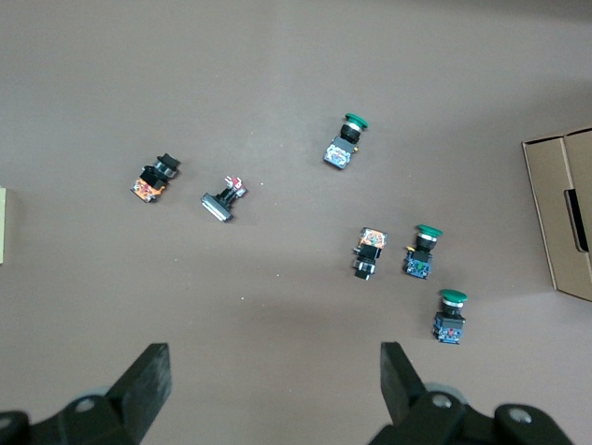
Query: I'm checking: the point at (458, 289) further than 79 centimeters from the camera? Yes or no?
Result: No
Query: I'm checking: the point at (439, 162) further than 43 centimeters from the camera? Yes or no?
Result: Yes
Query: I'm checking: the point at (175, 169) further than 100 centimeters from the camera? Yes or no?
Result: No
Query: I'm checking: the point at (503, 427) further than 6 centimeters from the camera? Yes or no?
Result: Yes
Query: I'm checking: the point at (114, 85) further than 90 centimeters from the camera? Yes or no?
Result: No
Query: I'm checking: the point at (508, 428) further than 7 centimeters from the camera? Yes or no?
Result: Yes
